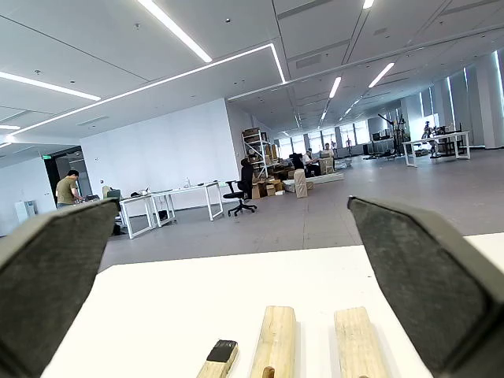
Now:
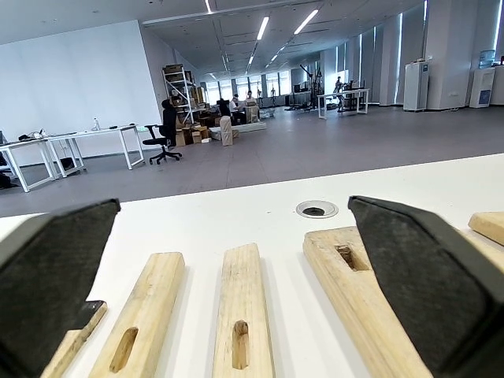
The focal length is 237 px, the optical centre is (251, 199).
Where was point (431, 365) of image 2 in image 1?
on the gripper
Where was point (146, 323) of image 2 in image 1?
[279, 365]
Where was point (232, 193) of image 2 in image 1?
[323, 250]
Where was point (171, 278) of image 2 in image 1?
[290, 329]
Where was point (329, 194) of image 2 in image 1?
hidden
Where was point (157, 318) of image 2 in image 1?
[289, 363]
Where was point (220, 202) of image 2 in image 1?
[313, 259]
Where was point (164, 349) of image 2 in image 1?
out of view
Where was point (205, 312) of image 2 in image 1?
[324, 365]
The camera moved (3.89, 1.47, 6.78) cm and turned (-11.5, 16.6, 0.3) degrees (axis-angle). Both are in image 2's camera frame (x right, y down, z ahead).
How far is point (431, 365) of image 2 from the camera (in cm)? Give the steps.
Same point in image 1: it moves with the camera, so can't triangulate
Estimated depth ≈ 5.6 cm
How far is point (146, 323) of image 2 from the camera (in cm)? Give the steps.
Same point in image 1: (279, 365)
Lens distortion: small
With the camera's turn undone = (279, 365) rotated by (11.5, -16.6, -0.3) degrees = (211, 303)
Disparity in x = 211 - 146 = 65 px
Pixels from centre = 211 - 251 = -40 px
Depth = (focal length × move right - pixels from centre × move ahead) / disparity = (237 × 3.89 - (-40) × 6.78) / 65 = (921.93 - (-271.2)) / 65 = 1193.13 / 65 = 18.4 cm
